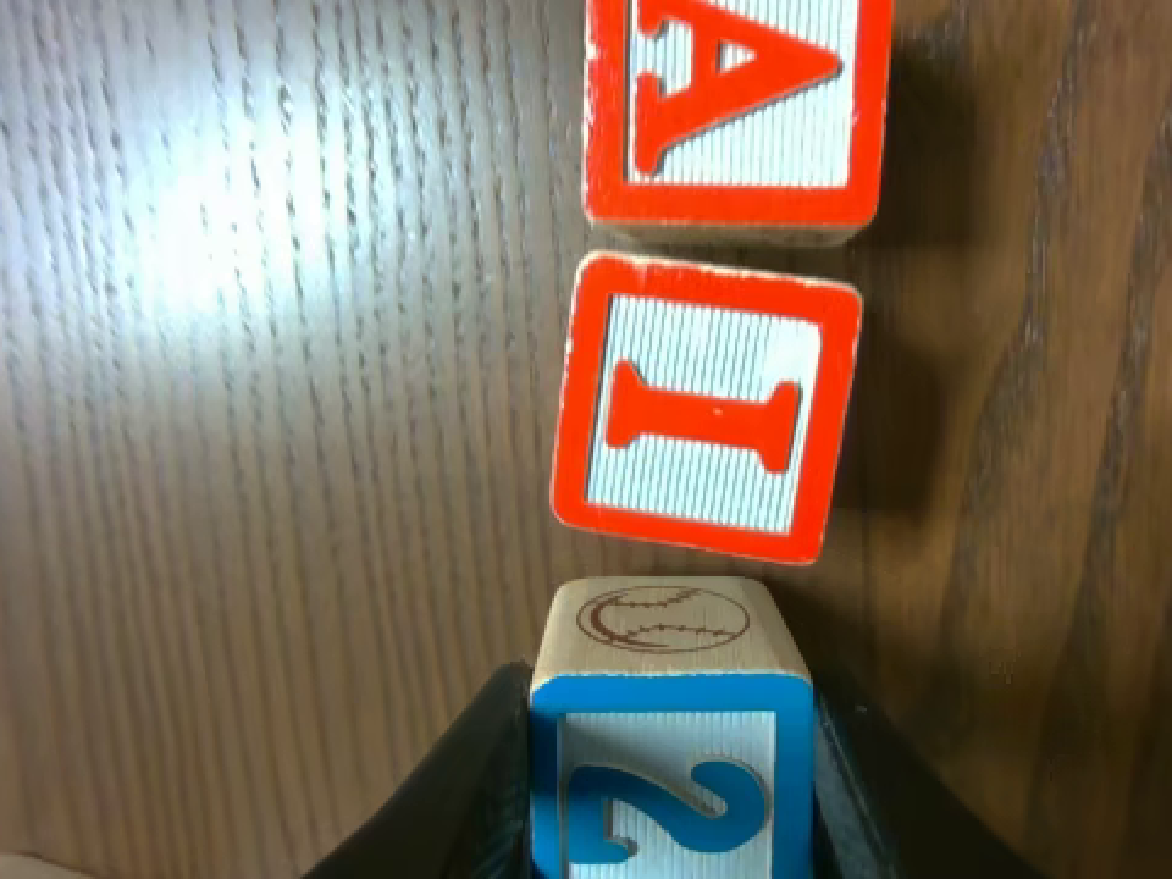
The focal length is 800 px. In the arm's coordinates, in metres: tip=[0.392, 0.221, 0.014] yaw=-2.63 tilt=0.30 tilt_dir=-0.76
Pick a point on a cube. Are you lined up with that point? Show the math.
Cube: at (670, 682)
Going straight down, the gripper lands at: (657, 726)
Gap right in the image ~ 0.002 m
Gap up in the image ~ 0.012 m
Image right, in the arm's axes = (cos(yaw), sin(yaw)) = (cos(-2.63), sin(-2.63)) = (-0.872, -0.490)
Image up, in the arm's axes = (-sin(yaw), cos(yaw)) = (0.490, -0.872)
Move = gap right * image right + gap up * image up = 0.002 * (-0.872, -0.490) + 0.012 * (0.490, -0.872) = (0.004, -0.011) m
New position = tip + move = (0.392, 0.221) + (0.004, -0.011) = (0.396, 0.210) m
Length of the move = sqrt(0.004**2 + (-0.011)**2) = 0.012 m
Lined up (within 0.02 m)? 0.012 < 0.02, so yes
